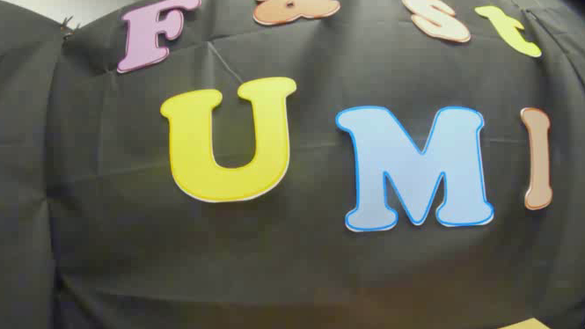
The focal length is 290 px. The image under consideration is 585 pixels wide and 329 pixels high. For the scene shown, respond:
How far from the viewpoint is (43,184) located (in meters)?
0.691

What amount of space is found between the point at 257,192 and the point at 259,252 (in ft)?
0.588

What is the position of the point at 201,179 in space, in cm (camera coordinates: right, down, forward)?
(-24.4, 3.9, 72.8)

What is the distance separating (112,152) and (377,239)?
2.734ft

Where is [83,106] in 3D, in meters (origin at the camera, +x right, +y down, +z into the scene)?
(-0.718, -0.294, 0.792)

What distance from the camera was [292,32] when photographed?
909 mm

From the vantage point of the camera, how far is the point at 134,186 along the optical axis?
72.2cm

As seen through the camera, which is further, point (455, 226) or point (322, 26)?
point (322, 26)

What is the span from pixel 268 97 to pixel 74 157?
663 mm

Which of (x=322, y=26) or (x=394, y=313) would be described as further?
(x=322, y=26)

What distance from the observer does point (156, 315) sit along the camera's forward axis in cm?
62.9

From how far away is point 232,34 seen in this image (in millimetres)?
916

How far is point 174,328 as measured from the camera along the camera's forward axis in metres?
0.622

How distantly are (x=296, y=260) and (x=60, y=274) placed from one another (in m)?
0.795

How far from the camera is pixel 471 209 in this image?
660 mm

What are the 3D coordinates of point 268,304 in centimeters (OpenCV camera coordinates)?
(-5.6, 41.5, 65.2)

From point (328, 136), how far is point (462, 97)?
433 mm

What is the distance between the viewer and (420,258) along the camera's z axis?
67.7 centimetres

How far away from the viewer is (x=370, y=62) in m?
0.806

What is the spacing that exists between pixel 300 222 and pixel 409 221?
11.82 inches
